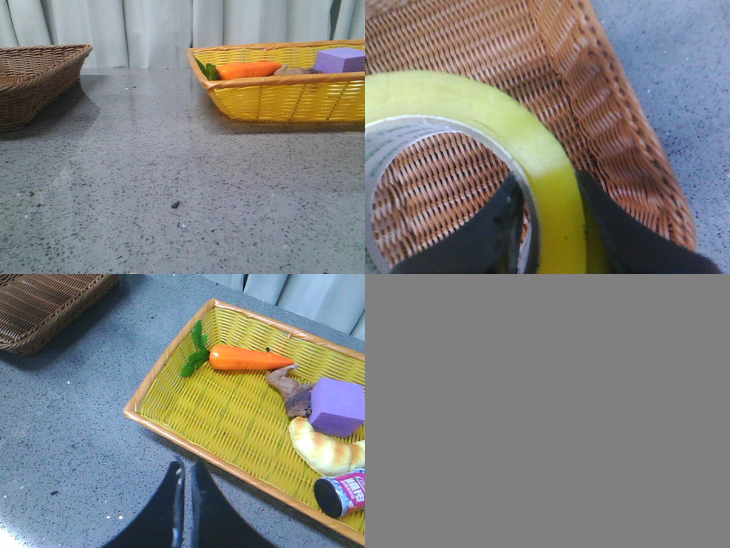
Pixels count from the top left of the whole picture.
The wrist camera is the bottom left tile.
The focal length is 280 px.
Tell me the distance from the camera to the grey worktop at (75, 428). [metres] 0.408
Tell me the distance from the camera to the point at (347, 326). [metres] 0.572
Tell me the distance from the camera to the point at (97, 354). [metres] 0.493
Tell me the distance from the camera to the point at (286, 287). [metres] 0.589
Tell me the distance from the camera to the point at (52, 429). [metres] 0.405
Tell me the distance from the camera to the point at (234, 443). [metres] 0.405
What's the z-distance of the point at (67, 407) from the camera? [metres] 0.428
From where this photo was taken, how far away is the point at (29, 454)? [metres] 0.382
